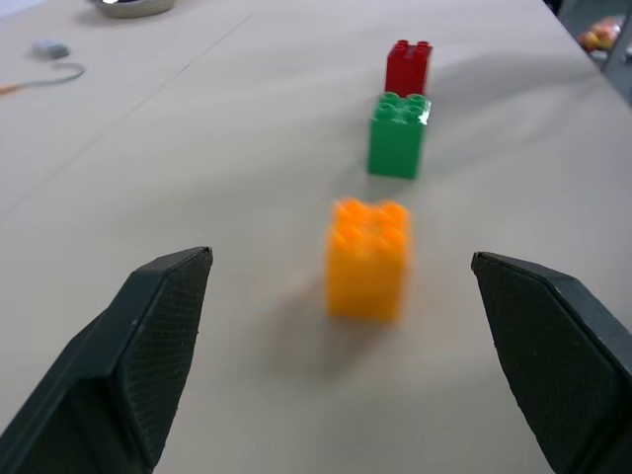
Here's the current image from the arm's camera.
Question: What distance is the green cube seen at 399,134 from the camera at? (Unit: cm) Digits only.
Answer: 23.4

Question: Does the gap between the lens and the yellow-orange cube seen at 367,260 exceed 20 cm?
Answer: nope

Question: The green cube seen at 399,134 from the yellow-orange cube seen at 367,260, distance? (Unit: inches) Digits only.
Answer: 4.5

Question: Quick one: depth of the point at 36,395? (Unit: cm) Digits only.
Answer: 5.5

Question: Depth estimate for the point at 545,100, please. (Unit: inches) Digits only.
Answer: 12.1

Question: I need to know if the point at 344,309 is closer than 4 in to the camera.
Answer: nope

